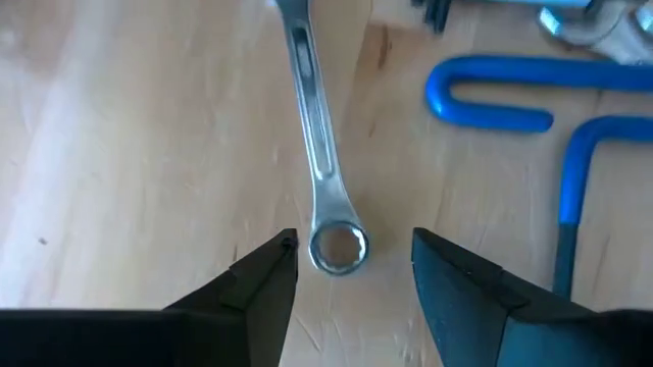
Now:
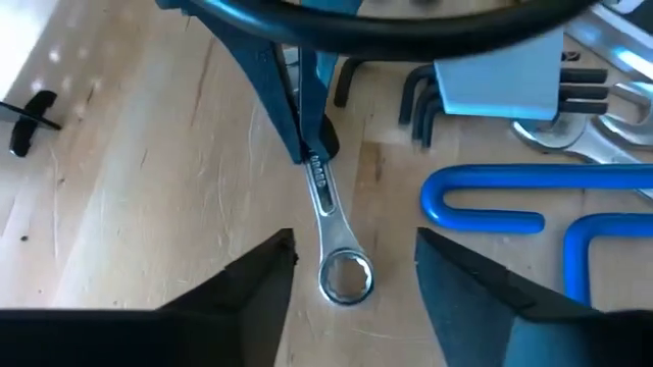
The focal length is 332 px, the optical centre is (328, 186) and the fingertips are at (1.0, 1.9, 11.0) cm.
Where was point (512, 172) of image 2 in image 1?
[529, 64]
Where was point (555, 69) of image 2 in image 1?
out of view
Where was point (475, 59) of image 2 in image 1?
out of view
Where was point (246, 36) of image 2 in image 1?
out of view
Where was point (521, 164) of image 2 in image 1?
[541, 58]
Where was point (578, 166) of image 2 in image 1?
[600, 66]
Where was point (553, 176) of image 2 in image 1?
[572, 75]
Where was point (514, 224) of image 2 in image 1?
[520, 122]
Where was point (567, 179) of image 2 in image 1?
[586, 79]
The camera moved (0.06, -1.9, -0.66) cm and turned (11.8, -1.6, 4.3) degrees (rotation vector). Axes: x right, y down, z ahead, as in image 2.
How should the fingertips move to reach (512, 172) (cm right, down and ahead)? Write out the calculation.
In image 1: (529, 64)
Lens distortion: small
Without the rotation = (529, 64) rotated by (-11.8, 1.6, -4.3) degrees = (523, 122)
Parallax in y = 122 - 172 = -50 px
Pixels from centre = 122 - 186 = -64 px
Depth = (focal length × move down - pixels from centre × move ahead) / parallax = (332 × (-1.9) - (-64) × (-0.66)) / (-50) = (-630.8 - 42.24) / (-50) = -673.04 / (-50) = 13.5 cm
Right of the camera = (x - centre x) × depth / focal length = (512 - 328) × 13.5 / 332 = 7.5 cm
Down from the camera = (y - centre y) × depth / focal length = (172 - 186) × 13.5 / 332 = -0.6 cm
Offset = (right, down, depth) - fingertips = (7.5, -0.6, 13.5) - (1.0, 1.9, 11.0) = (6.5, -2.5, 2.5) cm
Between the fingers? no
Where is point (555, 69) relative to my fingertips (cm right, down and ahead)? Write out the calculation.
In image 1: out of view, so can't triangulate
Depth ≈ 12.9 cm
Right of the camera ≈ 9.0 cm
Down from the camera ≈ -4.6 cm
Offset = (right, down, depth) - fingertips = (9.0, -4.6, 12.9) - (1.0, 1.9, 11.0) = (8.0, -6.5, 1.9) cm
Between the fingers? no
